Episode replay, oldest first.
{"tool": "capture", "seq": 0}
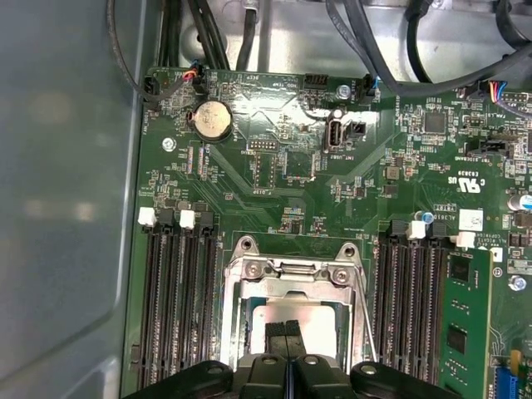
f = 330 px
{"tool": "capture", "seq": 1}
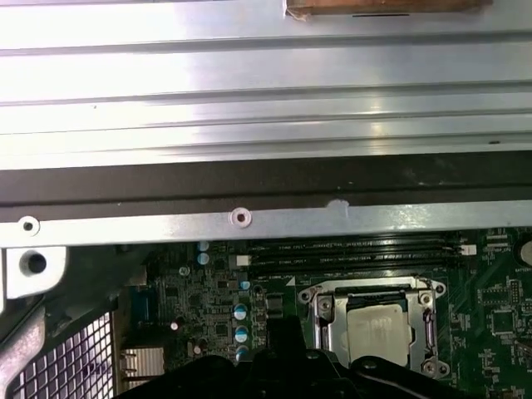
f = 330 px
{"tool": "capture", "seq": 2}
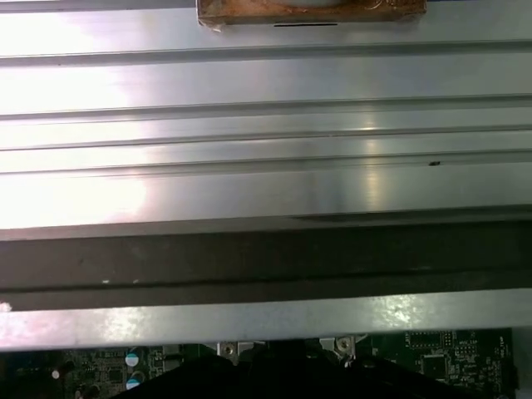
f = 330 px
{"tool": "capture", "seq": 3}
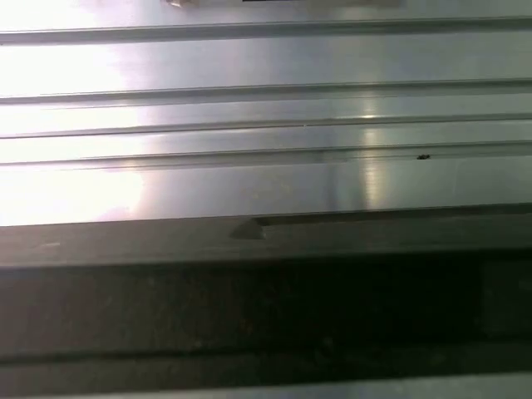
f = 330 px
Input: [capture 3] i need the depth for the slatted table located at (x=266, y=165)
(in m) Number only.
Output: 0.215
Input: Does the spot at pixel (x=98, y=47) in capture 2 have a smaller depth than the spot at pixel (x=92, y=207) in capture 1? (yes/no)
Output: no
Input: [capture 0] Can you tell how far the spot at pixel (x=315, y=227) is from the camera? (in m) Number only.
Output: 0.180
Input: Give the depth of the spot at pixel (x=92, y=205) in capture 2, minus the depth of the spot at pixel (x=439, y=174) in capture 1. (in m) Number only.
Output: 0.158
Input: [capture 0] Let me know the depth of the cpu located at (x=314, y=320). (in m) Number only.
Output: 0.169
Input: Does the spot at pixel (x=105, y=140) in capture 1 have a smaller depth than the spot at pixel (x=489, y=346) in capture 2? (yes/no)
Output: no
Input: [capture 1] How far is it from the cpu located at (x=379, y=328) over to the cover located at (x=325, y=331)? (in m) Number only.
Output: 0.036
